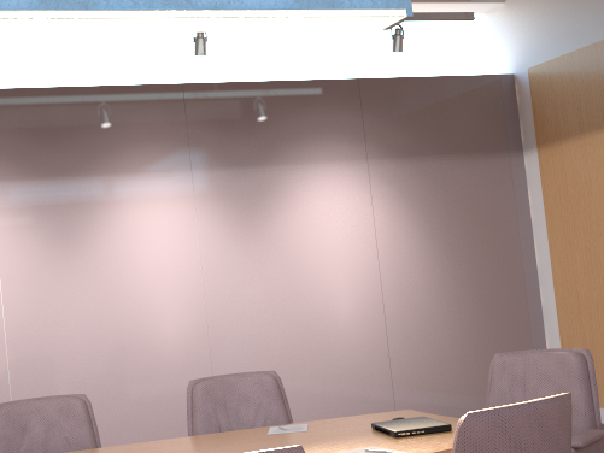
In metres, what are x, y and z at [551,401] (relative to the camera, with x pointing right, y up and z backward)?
(0.73, -0.52, -3.24)

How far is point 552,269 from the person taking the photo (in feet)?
30.8

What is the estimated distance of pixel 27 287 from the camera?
767cm

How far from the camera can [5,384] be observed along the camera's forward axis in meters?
7.54

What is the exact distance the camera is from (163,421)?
8010mm

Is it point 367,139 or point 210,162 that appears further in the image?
point 367,139

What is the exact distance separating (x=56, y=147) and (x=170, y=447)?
4023 millimetres

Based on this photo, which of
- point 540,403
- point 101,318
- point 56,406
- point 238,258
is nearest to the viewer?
point 540,403

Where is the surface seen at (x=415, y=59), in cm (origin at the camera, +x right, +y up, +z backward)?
(100, 148, -966)

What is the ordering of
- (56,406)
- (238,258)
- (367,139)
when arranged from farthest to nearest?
(367,139) → (238,258) → (56,406)

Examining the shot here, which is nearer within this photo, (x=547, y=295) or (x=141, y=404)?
(x=141, y=404)

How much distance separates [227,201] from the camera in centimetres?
841

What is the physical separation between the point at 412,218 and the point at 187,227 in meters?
2.00

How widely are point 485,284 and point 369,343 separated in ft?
4.04

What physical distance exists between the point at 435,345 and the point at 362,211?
129 centimetres

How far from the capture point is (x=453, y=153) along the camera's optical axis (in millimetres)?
9335

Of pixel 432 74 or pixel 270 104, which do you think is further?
pixel 432 74

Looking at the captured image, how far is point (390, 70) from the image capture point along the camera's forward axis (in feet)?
31.3

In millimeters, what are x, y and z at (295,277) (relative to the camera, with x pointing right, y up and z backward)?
(-52, -411, -8592)

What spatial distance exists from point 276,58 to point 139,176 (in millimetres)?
1748

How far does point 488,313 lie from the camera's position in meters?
9.33

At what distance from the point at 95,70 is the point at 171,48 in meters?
0.68

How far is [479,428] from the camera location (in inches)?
122
